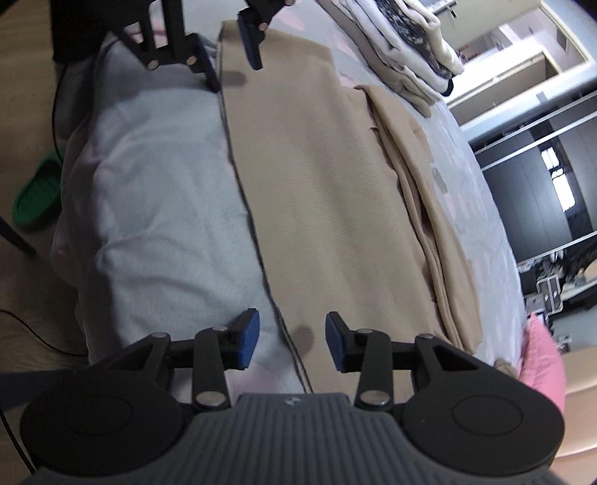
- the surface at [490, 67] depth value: 2573 millimeters.
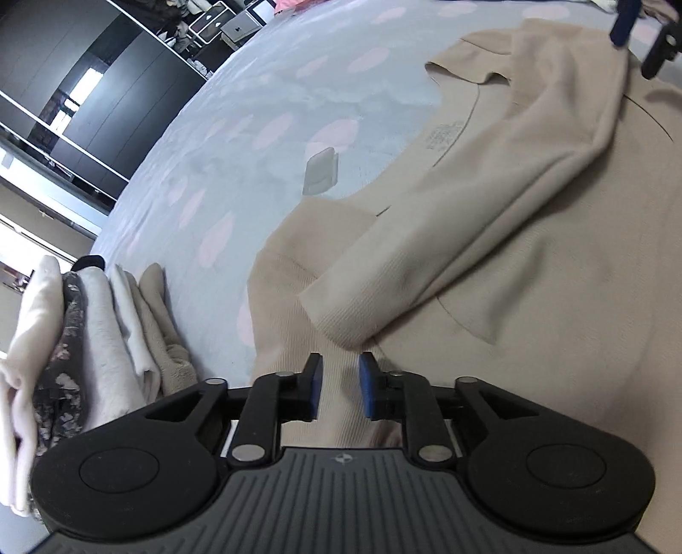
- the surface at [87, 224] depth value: 1752 millimeters.
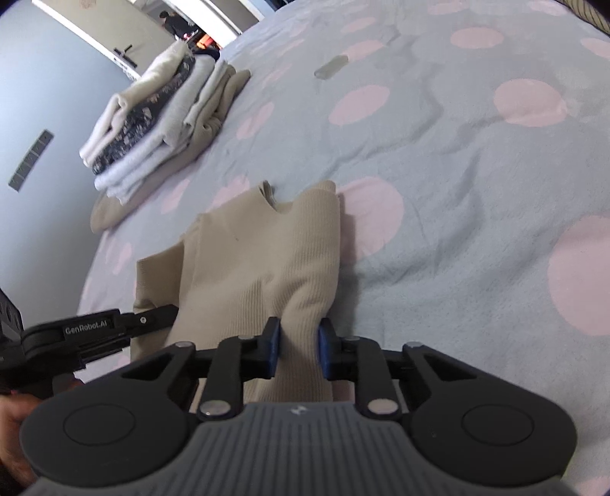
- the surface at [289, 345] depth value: 131 millimeters.
